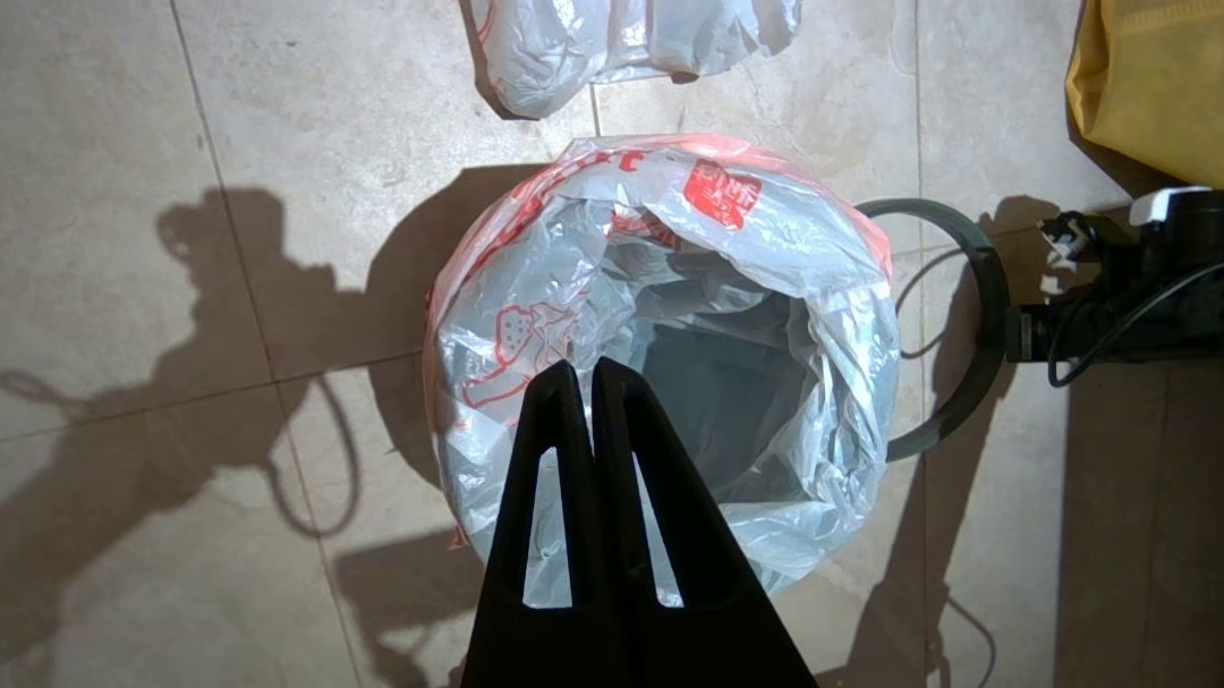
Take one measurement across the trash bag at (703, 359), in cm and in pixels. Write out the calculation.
Real span ≈ 24.6 cm
Edge pixels: (427, 326), (895, 382)
Span in the image = √((895 − 427)² + (382 − 326)²) = 471 px
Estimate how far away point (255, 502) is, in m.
0.657
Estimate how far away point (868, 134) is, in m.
0.644
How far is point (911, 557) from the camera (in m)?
0.808
